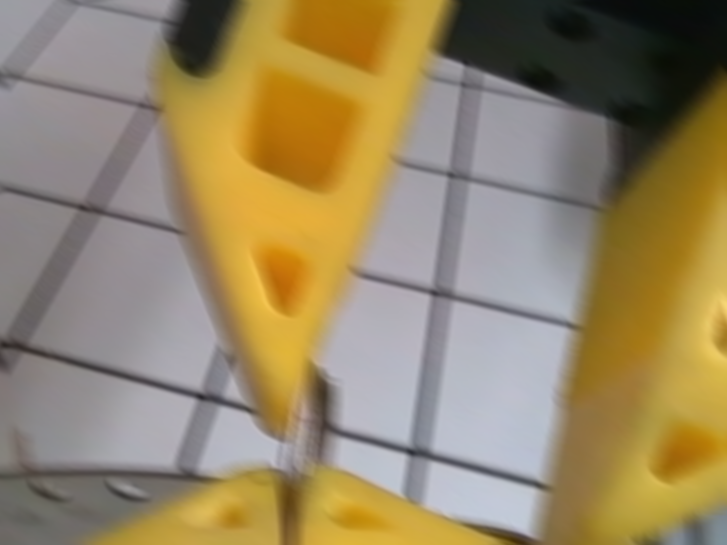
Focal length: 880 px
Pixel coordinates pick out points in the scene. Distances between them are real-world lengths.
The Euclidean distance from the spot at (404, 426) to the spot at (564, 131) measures 27 centimeters.
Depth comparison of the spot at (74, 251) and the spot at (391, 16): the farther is the spot at (74, 251).
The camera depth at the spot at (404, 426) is 42 centimeters.
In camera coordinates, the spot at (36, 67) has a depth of 56 centimeters.
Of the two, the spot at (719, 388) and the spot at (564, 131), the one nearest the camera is the spot at (719, 388).
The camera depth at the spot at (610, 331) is 10 centimeters.
